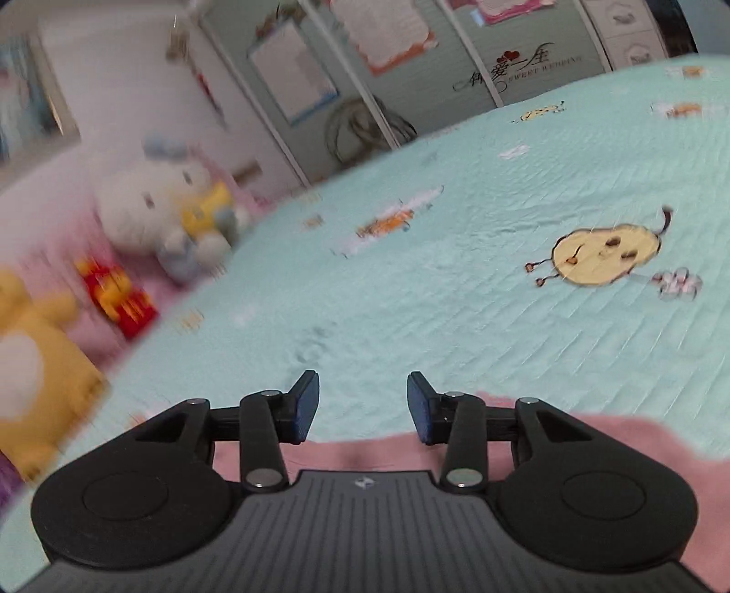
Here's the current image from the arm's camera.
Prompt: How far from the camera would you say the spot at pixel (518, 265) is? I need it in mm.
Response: 251 mm

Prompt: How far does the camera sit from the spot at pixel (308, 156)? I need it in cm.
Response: 213.3 cm

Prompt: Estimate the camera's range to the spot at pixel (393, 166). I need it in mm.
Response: 814 mm

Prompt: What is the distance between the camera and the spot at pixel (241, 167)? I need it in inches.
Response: 72.7 in

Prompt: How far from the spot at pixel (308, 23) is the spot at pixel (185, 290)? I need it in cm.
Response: 171.0 cm

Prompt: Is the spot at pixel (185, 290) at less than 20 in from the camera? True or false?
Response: false

